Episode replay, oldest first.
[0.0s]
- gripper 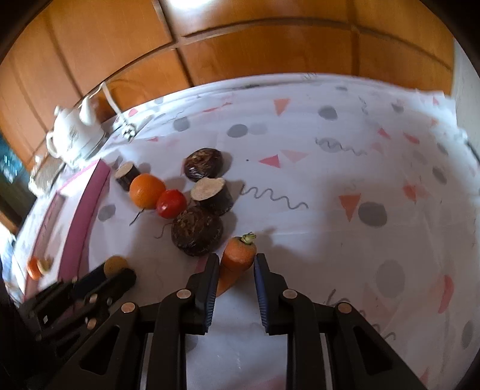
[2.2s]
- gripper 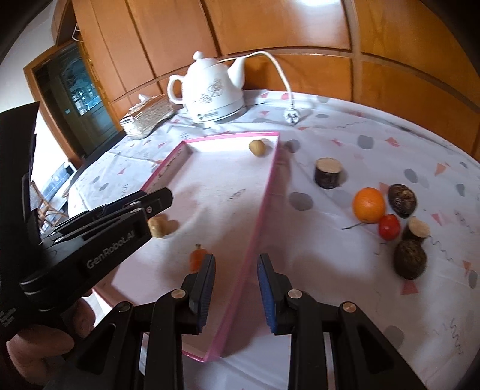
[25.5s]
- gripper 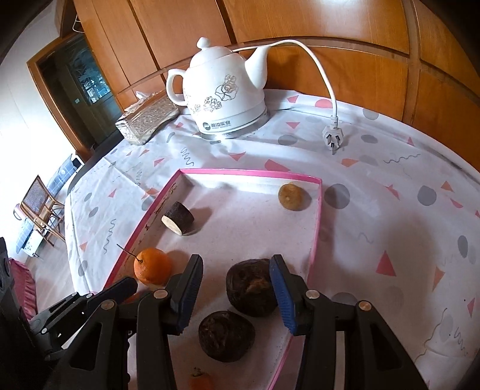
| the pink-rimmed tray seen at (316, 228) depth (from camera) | 5 in |
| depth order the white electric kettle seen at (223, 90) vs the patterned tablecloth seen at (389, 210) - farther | The white electric kettle |
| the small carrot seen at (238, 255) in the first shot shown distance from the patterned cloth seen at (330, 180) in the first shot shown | 5 in |
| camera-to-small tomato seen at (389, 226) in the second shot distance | 6 in |
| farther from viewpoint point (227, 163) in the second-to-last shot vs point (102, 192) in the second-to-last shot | Point (102, 192) in the second-to-last shot |
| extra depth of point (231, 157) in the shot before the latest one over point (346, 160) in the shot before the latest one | 2 in |
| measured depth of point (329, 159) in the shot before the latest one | 8 in |
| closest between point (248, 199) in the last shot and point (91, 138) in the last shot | Point (248, 199) in the last shot |
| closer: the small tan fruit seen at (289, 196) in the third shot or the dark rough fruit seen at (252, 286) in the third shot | The dark rough fruit |
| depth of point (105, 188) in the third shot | 14 in |
